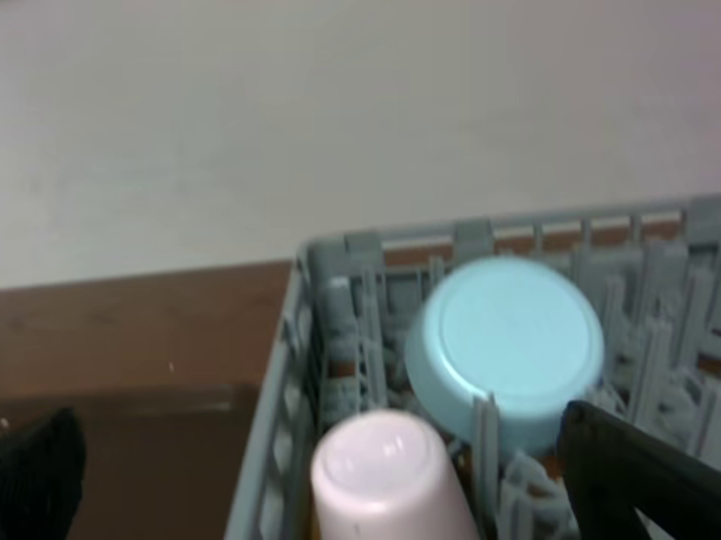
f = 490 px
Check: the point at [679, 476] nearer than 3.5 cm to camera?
Nope

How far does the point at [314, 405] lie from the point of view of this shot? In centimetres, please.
Around 33.5 cm.

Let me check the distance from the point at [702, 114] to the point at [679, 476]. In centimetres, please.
Roughly 62.0 cm.

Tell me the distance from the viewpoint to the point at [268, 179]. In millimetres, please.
Approximately 587 mm.

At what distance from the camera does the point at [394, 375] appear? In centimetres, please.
That's 37.9 cm.

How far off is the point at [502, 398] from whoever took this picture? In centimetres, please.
Around 26.3 cm.

